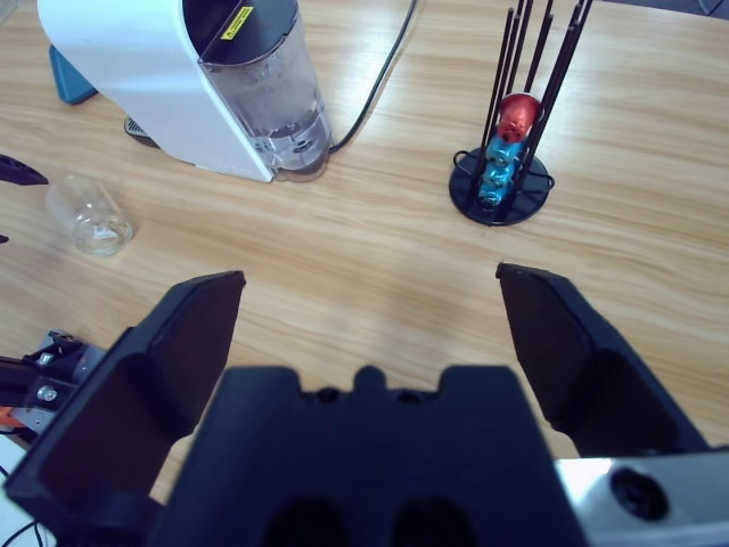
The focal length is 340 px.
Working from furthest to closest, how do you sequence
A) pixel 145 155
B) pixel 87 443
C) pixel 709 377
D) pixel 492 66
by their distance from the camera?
pixel 145 155, pixel 492 66, pixel 709 377, pixel 87 443

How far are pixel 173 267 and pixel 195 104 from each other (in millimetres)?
196

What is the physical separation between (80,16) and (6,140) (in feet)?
1.581

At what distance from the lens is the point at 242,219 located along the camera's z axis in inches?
17.31

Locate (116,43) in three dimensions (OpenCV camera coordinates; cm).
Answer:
(-23.9, -22.9, 30.6)

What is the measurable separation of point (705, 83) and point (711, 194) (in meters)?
0.170

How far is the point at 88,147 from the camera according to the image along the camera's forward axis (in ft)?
1.743

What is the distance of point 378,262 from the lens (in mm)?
391

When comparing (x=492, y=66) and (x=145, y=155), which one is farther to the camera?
(x=145, y=155)

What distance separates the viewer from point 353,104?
47.9cm

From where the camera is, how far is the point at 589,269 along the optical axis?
0.353 m

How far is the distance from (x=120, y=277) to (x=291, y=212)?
9.36 inches

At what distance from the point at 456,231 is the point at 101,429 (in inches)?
14.58

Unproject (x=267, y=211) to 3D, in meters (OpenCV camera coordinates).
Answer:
(-0.138, -0.101, 0.438)

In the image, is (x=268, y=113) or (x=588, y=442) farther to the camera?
(x=268, y=113)

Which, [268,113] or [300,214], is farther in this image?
[300,214]

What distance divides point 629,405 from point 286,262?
1.245ft

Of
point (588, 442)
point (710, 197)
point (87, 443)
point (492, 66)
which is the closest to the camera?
point (87, 443)

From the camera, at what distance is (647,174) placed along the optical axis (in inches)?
14.88

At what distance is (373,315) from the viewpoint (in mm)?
371

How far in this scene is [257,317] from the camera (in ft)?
1.276

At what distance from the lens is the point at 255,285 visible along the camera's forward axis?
40.3 centimetres

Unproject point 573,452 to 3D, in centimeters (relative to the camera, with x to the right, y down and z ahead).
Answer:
(17.5, 14.3, 29.5)
